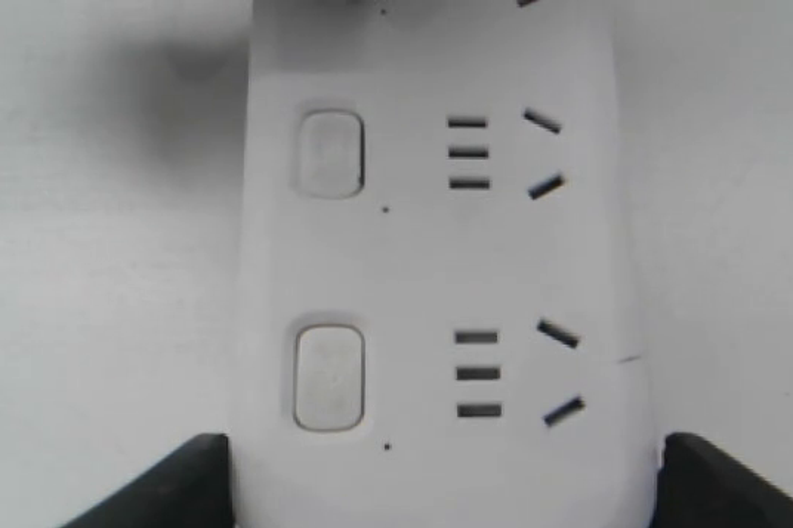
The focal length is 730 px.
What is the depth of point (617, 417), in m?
0.124
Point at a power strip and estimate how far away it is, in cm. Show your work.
Pixel: (443, 422)
Edge pixels: (240, 291), (632, 291)
Apparent span = 632 - 240 = 392 px
Real span: about 7.0 cm
Distance = focal length * real span / apparent span = 730 * 7.0 / 392 = 13.0 cm
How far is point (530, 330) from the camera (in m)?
0.128
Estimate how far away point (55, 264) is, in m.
0.155
